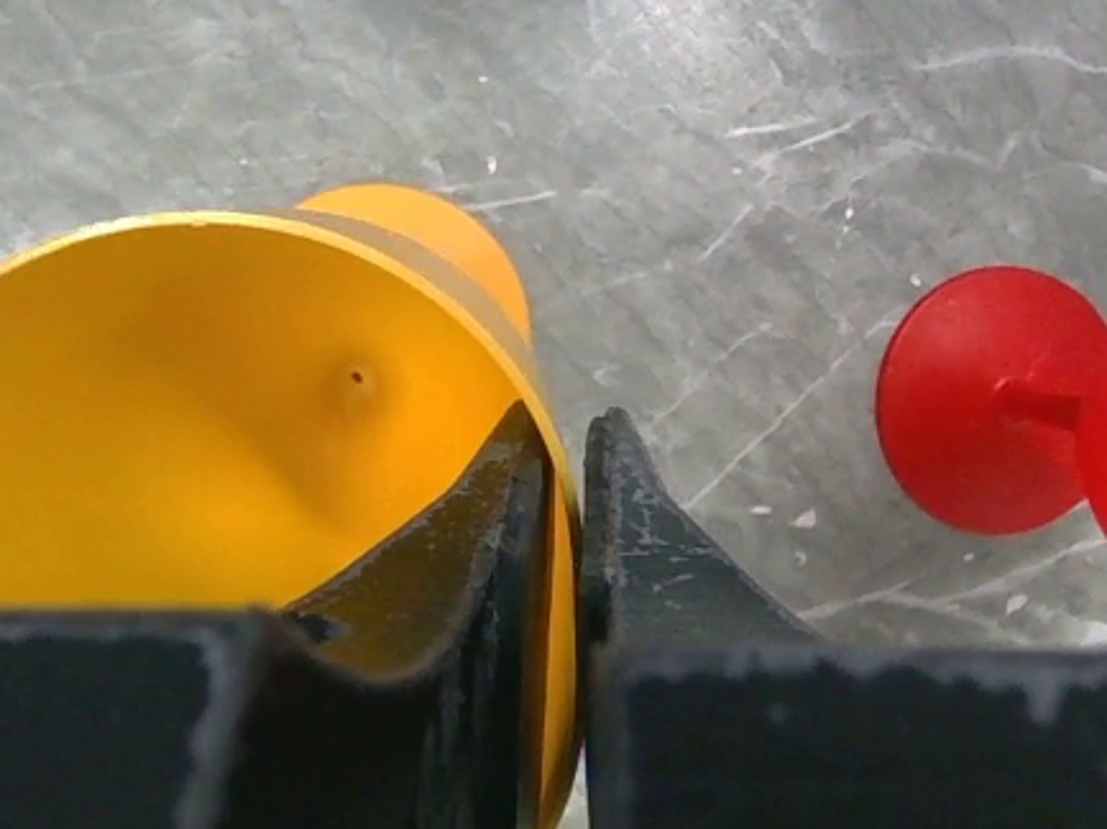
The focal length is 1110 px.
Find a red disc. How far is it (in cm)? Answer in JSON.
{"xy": [998, 344], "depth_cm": 30.3}
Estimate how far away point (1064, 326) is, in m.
0.307
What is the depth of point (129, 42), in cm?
26.7
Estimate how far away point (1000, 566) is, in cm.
30.7
